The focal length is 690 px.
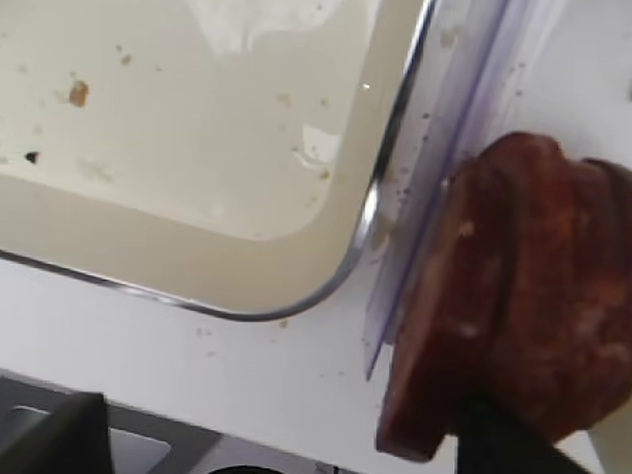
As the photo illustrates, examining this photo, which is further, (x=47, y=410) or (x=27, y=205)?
(x=47, y=410)

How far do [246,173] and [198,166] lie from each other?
0.01 m

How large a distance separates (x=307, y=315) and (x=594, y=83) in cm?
9.5

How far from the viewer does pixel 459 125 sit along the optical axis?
0.17 meters

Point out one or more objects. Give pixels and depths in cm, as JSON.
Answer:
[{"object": "meat patties", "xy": [537, 294], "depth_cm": 11.9}]

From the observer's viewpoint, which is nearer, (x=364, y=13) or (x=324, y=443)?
(x=364, y=13)

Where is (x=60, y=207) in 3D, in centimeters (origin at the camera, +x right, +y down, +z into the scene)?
(-6.9, -0.8, 18.4)

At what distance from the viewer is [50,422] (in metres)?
0.10

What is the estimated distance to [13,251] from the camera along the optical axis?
170 mm

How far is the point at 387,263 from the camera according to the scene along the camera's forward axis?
0.19 metres

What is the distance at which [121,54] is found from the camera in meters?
0.17

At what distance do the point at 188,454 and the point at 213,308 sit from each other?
0.28 m

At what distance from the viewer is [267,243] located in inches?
7.38

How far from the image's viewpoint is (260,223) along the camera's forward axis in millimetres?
186

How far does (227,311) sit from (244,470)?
23.3cm

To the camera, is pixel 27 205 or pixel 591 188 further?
pixel 27 205

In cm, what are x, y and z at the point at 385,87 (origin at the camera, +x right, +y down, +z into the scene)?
(1.6, -3.5, 16.6)

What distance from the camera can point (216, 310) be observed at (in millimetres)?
169
